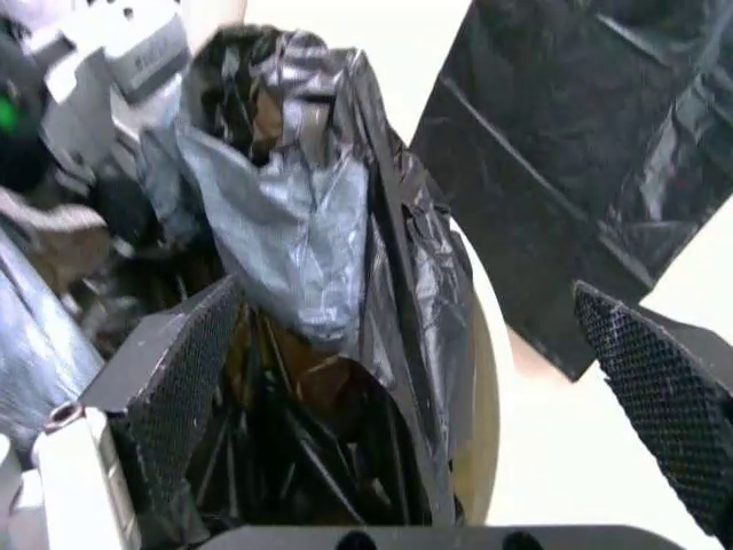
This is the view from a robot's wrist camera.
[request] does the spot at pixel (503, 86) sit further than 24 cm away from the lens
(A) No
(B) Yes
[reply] B
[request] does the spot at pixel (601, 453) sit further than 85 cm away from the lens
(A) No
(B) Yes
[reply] A
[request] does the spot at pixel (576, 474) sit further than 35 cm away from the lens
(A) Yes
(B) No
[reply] A
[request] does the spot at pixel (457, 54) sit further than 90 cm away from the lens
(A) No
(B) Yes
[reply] A
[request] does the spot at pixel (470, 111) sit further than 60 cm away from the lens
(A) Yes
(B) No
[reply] B
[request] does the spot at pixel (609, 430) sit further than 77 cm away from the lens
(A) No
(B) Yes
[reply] A
